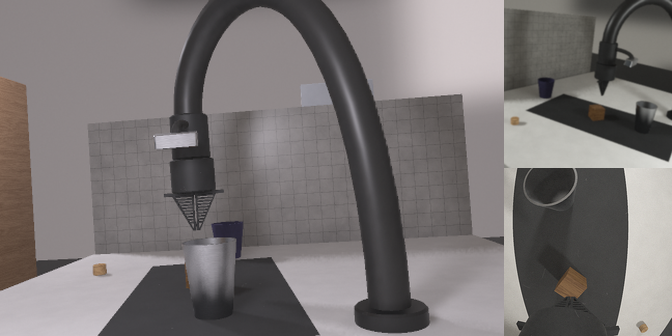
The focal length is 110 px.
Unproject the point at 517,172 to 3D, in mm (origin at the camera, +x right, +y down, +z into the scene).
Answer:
(-179, -212, 198)

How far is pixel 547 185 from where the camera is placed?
0.18m

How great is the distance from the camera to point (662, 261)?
10.37 inches

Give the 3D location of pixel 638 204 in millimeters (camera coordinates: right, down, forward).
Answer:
(124, -113, 233)

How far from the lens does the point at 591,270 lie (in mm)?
256

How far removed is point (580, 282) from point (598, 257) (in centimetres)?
7.2

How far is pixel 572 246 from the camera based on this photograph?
9.58 inches

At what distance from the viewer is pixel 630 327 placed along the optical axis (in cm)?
30.4

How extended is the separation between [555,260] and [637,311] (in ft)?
0.94

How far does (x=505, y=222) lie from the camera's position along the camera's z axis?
0.22 metres

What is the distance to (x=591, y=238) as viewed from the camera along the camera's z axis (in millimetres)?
242

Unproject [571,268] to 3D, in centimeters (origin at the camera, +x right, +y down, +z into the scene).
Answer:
(-3.7, 3.7, 24.8)

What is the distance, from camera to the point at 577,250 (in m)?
0.24

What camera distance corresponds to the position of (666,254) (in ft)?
0.86
